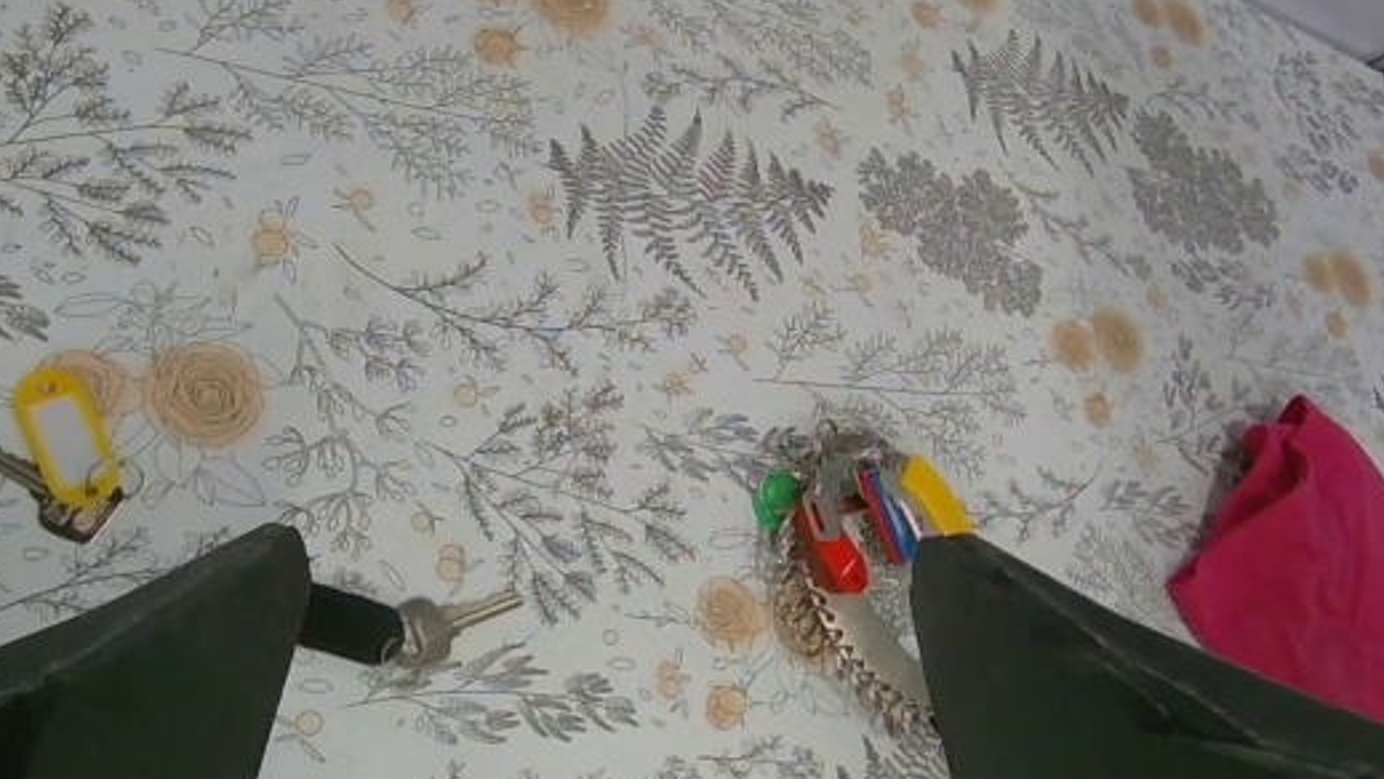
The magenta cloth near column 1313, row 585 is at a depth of 565 millimetres.
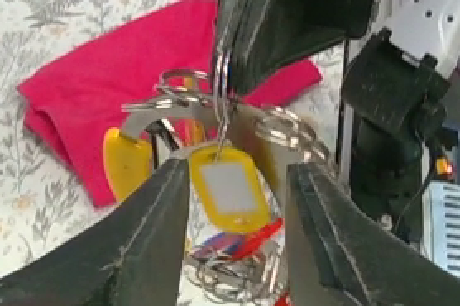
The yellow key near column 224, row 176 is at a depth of 193 millimetres.
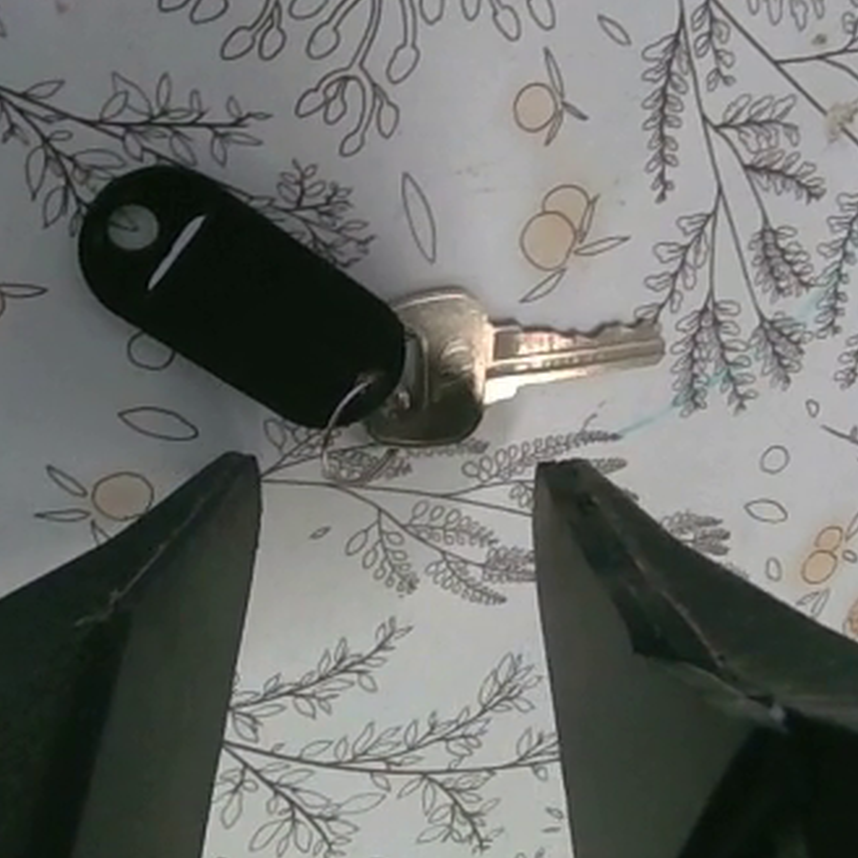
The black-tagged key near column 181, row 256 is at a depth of 131 millimetres.
